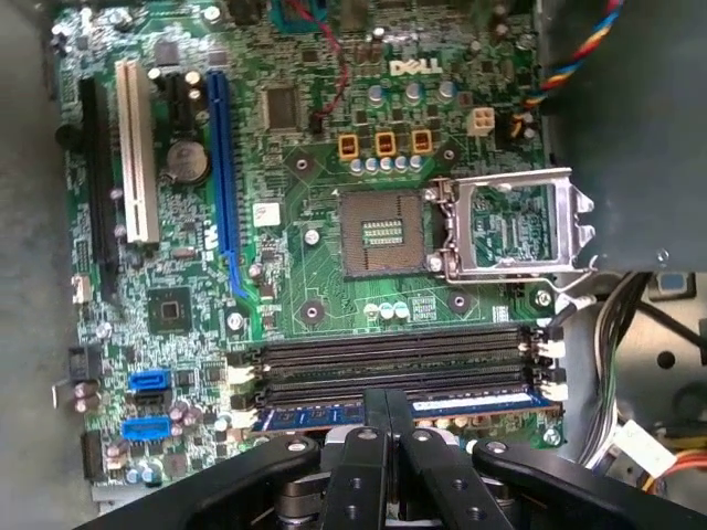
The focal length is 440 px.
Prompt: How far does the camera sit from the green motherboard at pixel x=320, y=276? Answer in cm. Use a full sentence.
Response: From the lens, the green motherboard at pixel x=320, y=276 is about 22.3 cm away.

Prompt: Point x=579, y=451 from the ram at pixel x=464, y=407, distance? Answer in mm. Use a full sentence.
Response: The actual distance between point x=579, y=451 and the ram at pixel x=464, y=407 is close to 89 mm.

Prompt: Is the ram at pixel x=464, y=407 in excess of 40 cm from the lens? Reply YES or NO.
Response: NO

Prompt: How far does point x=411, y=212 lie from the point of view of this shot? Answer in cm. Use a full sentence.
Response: Point x=411, y=212 is at a depth of 22.2 cm.

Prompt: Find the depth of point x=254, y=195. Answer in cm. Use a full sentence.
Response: In this image, the depth of point x=254, y=195 is roughly 22.2 cm.

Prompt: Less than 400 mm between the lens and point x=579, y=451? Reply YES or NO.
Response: YES

